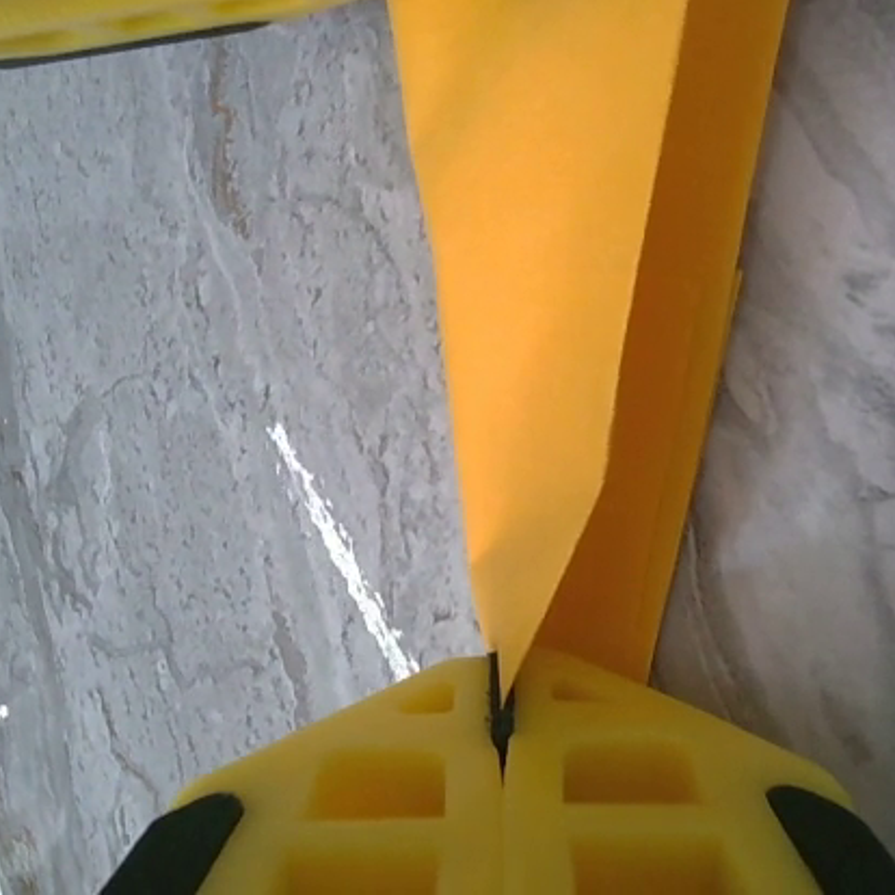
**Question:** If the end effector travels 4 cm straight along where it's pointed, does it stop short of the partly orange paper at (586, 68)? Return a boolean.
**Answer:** False

